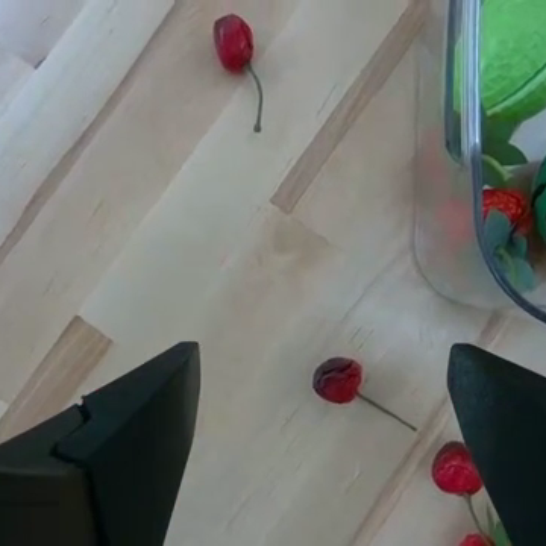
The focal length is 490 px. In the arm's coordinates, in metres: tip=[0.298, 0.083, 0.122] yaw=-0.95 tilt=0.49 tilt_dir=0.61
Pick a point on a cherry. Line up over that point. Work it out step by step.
Cherry: at (337, 379)
Where the gripper would land: (303, 357)
Offset right in the image ≈ 0.014 m
Offset up in the image ≈ -0.009 m
Image right, in the arm's axes = (cos(yaw), sin(yaw)) = (cos(-0.95), sin(-0.95)) = (0.582, -0.813)
Image up, in the arm's axes = (-sin(yaw), cos(yaw)) = (0.813, 0.582)
Move = offset right × image right + offset up × image up = 0.014 × (0.582, -0.813) + (-0.009) × (0.813, 0.582) = (0.001, -0.017) m
Goal = tip + move = (0.298, 0.083) + (0.001, -0.017) = (0.299, 0.066) m
Distance to move = √(0.001² + (-0.017)²) = 0.017 m
Lined up already (within 0.02 m)? 0.017 < 0.02, so yes
